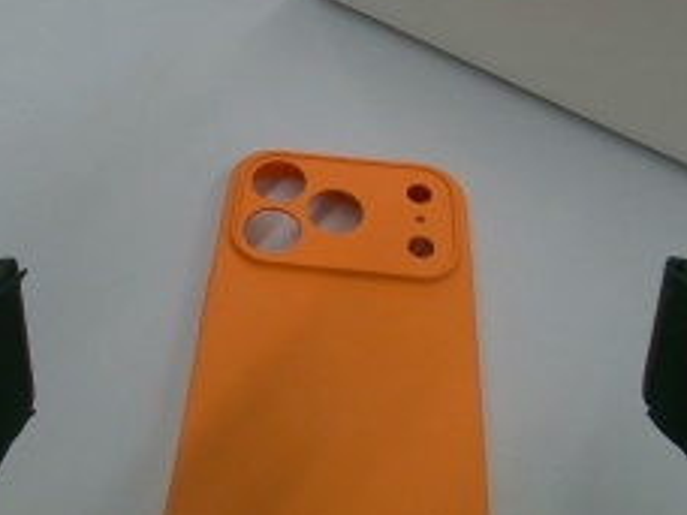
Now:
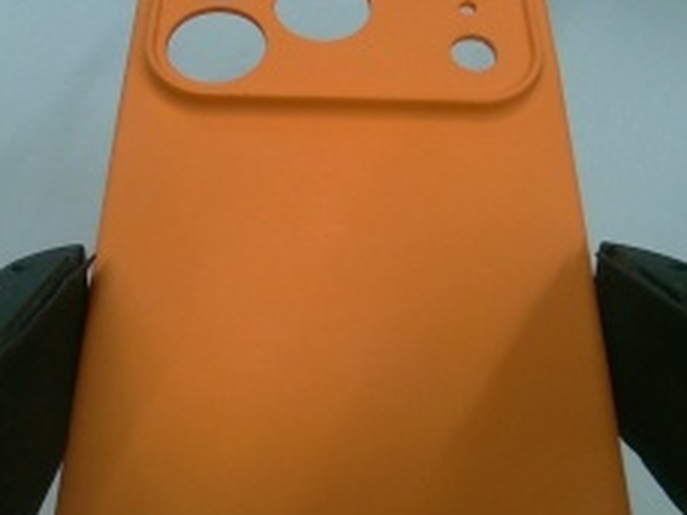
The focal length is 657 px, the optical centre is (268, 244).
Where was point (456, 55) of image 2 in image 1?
moved
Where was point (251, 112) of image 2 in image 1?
moved
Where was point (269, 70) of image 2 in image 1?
moved
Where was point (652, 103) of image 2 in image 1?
out of view
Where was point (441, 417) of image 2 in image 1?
out of view
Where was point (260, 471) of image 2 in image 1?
out of view
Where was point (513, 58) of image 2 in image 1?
moved
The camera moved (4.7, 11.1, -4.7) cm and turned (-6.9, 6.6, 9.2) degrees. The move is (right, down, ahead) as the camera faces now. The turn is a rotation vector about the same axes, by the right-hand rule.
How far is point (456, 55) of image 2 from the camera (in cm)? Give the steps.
In image 1: it moved, so can't triangulate
Estimated depth ~ 10.3 cm
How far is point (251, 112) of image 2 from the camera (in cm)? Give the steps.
In image 1: it moved, so can't triangulate
Estimated depth ~ 9.6 cm
